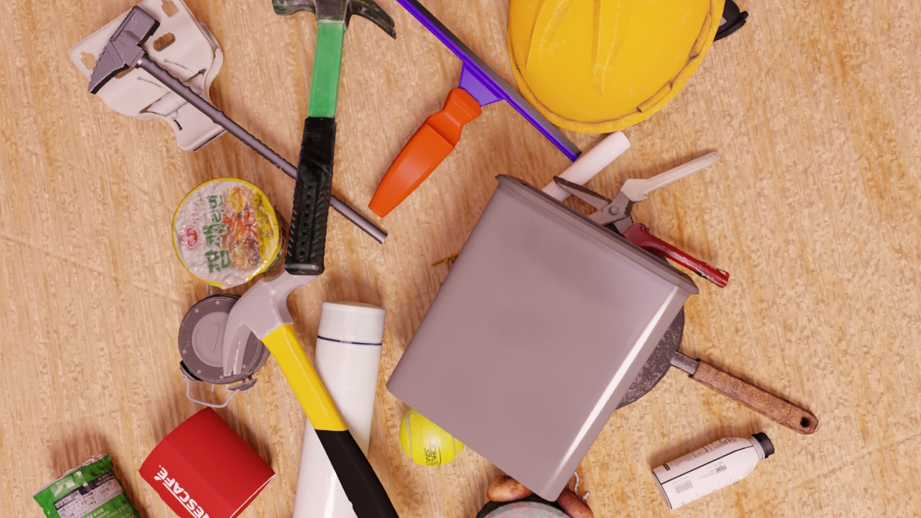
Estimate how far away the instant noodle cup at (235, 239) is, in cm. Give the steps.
Edges: (171, 233), (286, 233)
Real size across the view ~ 11.2 cm
Apparent size = 286 - 171 = 115 px
Focal length ~ 660 px
Depth = focal length * real size / apparent size = 660 * 11.2 / 115 = 64.3 cm
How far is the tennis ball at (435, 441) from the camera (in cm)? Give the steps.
Edges: (400, 421), (454, 458)
Real size across the view ~ 6.5 cm
Apparent size = sqrt((454 - 400)**2 + (458 - 421)**2) = 65 px
Depth = focal length * real size / apparent size = 660 * 6.5 / 65 = 66.0 cm
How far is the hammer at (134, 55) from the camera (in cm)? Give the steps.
Edges: (88, 83), (387, 236)
Real size across the view ~ 33.8 cm
Apparent size = sqrt((387 - 88)**2 + (236 - 83)**2) = 336 px
Depth = focal length * real size / apparent size = 660 * 33.8 / 336 = 66.4 cm
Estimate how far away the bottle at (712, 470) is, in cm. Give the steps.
Edges: (659, 491), (770, 441)
Real size across the view ~ 11.9 cm
Apparent size = sqrt((770 - 659)**2 + (491 - 441)**2) = 122 px
Depth = focal length * real size / apparent size = 660 * 11.9 / 122 = 64.4 cm
